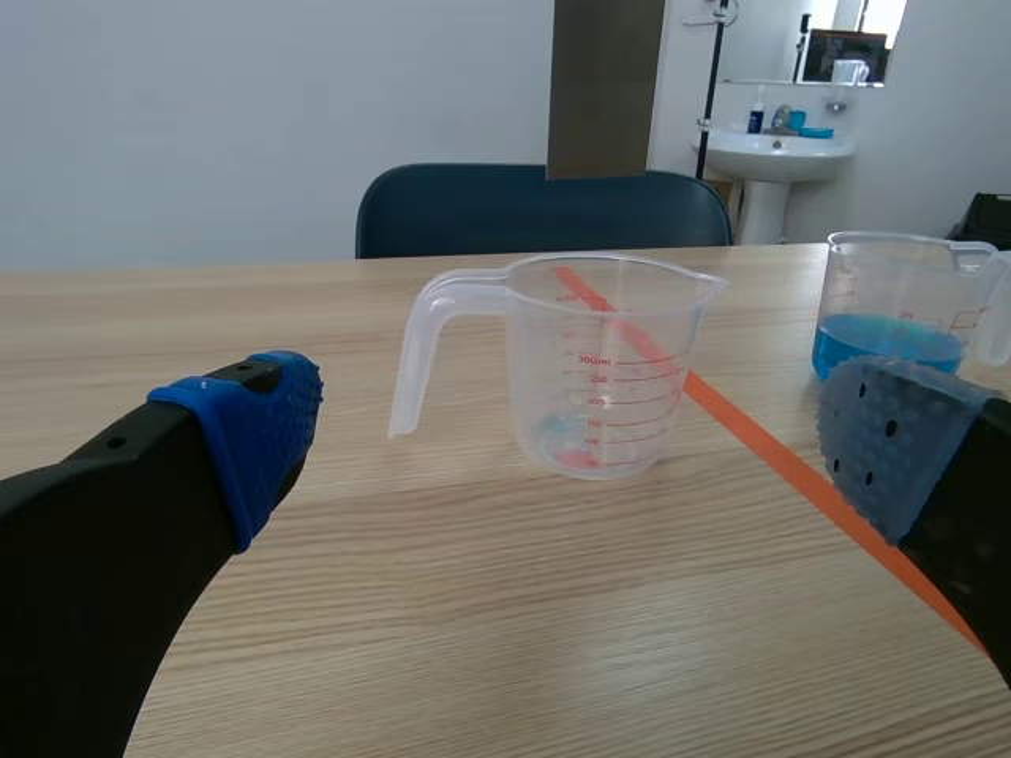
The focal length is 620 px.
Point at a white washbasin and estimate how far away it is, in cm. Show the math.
Position in the image: (777, 158)
Endpoints: (708, 154), (845, 159)
Size in pixels = √((845 - 708)² + (159 - 154)²) = 137 px
Actual size ≈ 45.9 cm
Distance = focal length × actual size / size in pixels = 620 × 45.9 / 137 = 207.7 cm
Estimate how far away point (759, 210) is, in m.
2.228
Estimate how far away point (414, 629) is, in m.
0.209
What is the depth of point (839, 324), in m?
0.364
